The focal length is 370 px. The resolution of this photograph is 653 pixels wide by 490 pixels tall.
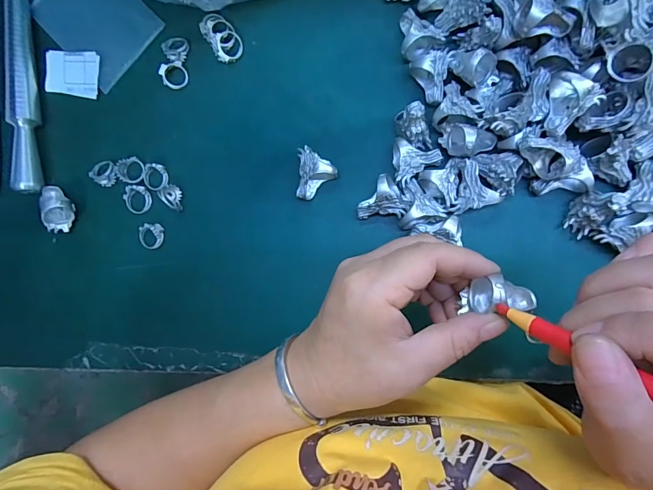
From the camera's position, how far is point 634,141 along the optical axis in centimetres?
24.1

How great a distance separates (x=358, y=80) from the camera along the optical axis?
0.978 ft

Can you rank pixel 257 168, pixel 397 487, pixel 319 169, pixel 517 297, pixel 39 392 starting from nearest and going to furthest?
pixel 397 487
pixel 517 297
pixel 319 169
pixel 257 168
pixel 39 392

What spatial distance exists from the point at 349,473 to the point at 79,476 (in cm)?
14.2

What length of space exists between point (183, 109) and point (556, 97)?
286 mm

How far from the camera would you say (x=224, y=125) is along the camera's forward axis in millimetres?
313

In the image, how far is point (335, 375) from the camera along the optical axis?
0.184 metres

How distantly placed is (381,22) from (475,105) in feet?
0.347

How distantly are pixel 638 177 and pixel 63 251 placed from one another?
0.462 metres

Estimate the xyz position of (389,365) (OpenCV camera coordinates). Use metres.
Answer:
(0.031, 0.058, 0.177)

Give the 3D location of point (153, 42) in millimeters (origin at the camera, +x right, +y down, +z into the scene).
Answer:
(-147, -173, 325)

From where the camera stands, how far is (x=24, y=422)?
125.8cm

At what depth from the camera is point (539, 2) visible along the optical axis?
0.224 metres

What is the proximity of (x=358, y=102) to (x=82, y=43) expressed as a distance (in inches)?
9.83

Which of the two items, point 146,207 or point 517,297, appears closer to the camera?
point 517,297

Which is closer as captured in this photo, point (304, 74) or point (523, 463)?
point (523, 463)

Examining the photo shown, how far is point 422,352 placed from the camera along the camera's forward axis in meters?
0.179

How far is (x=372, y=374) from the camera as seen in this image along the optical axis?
0.586 feet

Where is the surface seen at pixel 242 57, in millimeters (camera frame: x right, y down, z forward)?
(-69, -156, 313)

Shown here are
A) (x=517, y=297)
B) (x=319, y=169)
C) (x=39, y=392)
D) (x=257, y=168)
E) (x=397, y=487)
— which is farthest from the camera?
(x=39, y=392)

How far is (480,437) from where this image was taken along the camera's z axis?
0.195 meters

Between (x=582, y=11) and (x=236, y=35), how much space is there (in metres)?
0.251

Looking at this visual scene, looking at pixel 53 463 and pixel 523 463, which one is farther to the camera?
pixel 53 463
